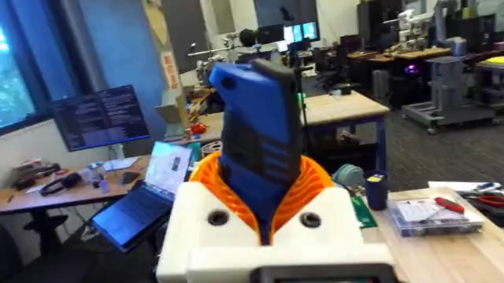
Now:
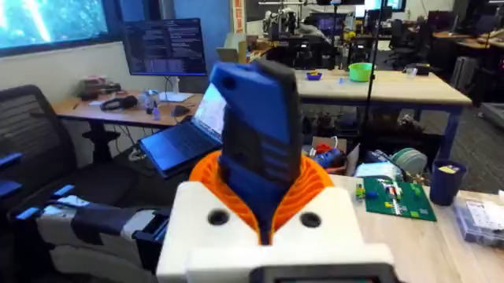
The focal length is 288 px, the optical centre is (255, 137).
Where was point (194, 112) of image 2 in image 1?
[144, 176]
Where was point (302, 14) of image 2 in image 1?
[231, 58]
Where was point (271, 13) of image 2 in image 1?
[202, 62]
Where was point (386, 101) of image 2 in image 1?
[321, 123]
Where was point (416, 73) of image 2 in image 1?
[340, 94]
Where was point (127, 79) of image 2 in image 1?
[65, 157]
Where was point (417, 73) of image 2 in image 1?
[341, 93]
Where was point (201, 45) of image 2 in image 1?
[138, 108]
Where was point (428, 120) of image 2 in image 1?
[363, 131]
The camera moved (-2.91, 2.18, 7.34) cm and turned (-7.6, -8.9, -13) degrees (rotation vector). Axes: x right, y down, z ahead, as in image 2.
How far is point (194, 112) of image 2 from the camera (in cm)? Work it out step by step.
Match in image 1: (144, 176)
Lens distortion: small
Corrected for the turn = (144, 176) rotated by (7.6, 8.9, 13) degrees = (192, 117)
Shift in y = 117 - 112 = 5 px, too small to triangulate
Estimated depth ≈ 176.0 cm
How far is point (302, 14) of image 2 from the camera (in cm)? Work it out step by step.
Match in image 1: (231, 58)
Lens distortion: small
Corrected for the turn = (231, 58) rotated by (7.6, 8.9, 13) degrees = (299, 17)
Shift in x = 299 - 302 = -3 px, too small to triangulate
Estimated depth ≈ 566.6 cm
